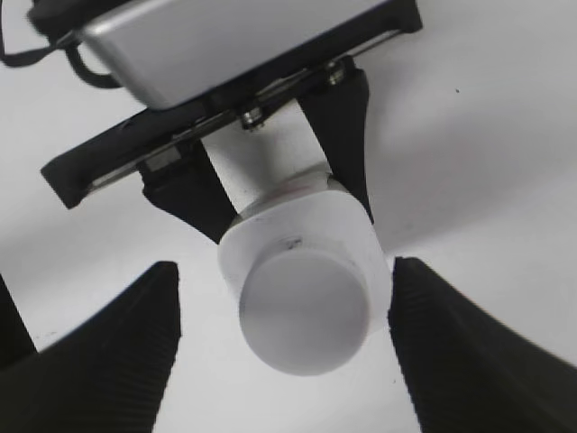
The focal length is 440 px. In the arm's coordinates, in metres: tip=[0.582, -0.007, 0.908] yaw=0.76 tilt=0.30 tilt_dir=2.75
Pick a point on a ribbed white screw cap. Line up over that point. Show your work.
Ribbed white screw cap: pixel (303, 311)
Going straight down, the gripper lands at: (288, 284)
Offset right in the picture ~ 0.005 m
Offset up in the picture ~ -0.008 m
Picture right, in the arm's axes = (cos(yaw), sin(yaw)) = (cos(0.76), sin(0.76)) = (0.725, 0.689)
Picture up, in the arm's axes = (-sin(yaw), cos(yaw)) = (-0.689, 0.725)
Move = offset right * picture right + offset up * picture up = 0.005 * (0.725, 0.689) + (-0.008) * (-0.689, 0.725) = (0.009, -0.002) m
Goal = tip + move = (0.582, -0.007) + (0.009, -0.002) = (0.591, -0.009) m
Length of the move = sqrt(0.009**2 + (-0.002)**2) = 0.009 m
Lined up already (within 0.02 m)? 0.009 < 0.02, so yes
